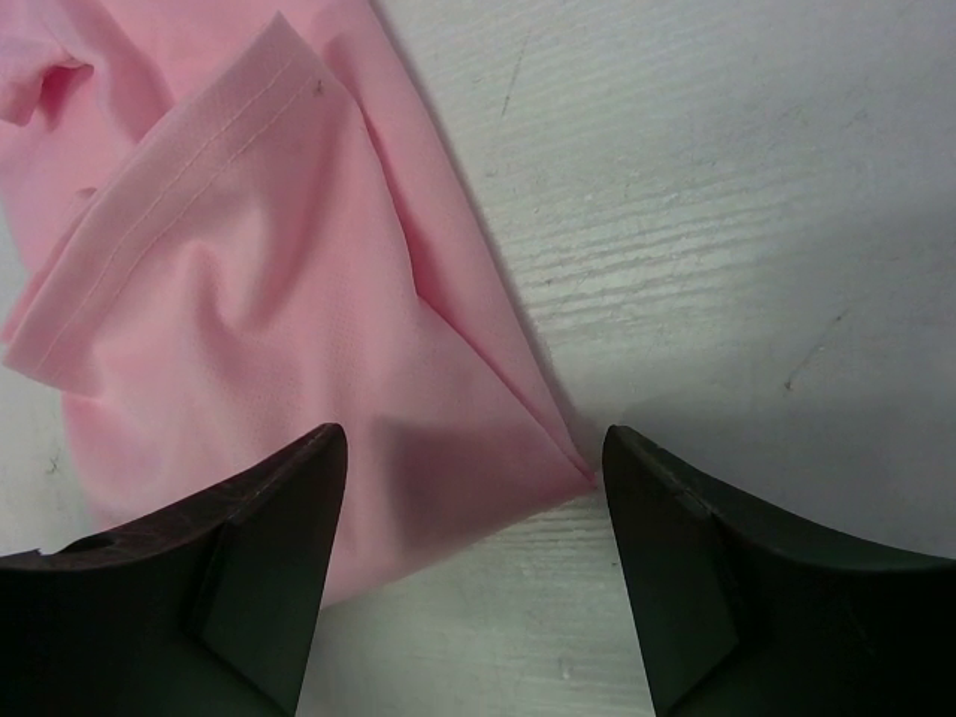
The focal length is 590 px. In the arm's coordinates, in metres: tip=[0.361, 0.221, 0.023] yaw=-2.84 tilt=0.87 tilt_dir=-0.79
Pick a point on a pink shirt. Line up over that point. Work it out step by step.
Pink shirt: at (244, 224)
Spot straight below the gripper: (477, 424)
Error right in the image ≈ -0.068 m
Error up in the image ≈ 0.054 m
Image right, in the arm's axes = (cos(yaw), sin(yaw)) = (cos(-2.84), sin(-2.84)) = (-0.955, -0.297)
Image up, in the arm's axes = (-sin(yaw), cos(yaw)) = (0.297, -0.955)
Move = error right · image right + error up · image up = -0.068 · (-0.955, -0.297) + 0.054 · (0.297, -0.955) = (0.081, -0.031) m
Goal = tip + move = (0.361, 0.221) + (0.081, -0.031) = (0.442, 0.190) m
Length of the move = √(0.081² + (-0.031)²) = 0.087 m
Already lined up (within 0.02 m)? 0.087 ≥ 0.02, so no
